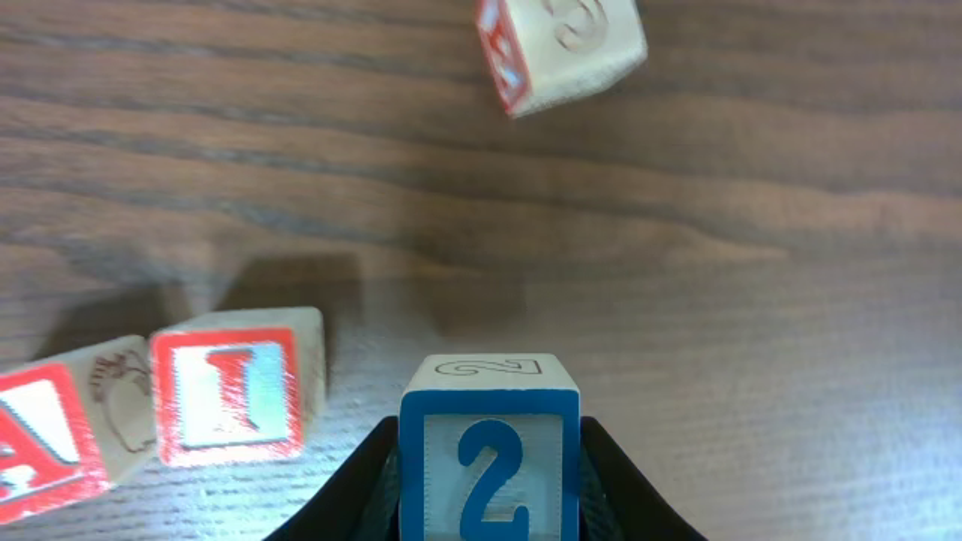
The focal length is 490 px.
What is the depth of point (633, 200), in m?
0.15
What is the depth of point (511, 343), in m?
0.14
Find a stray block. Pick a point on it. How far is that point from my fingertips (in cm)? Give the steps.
Where the fingertips would meet: at (480, 444), depth: about 9.5 cm
Stray block: at (75, 398), depth: about 10.1 cm
Forward = object depth - fingertip depth = 10.1 - 9.5 = 0.6 cm
Right of the fingertips: about -8.5 cm
Down from the fingertips: about -0.7 cm
Total distance = sqrt(forward^2 + right^2 + down^2) = sqrt(0.6^2 + (-8.5)^2 + (-0.7)^2) = 8.5 cm
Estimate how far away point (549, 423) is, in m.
0.08
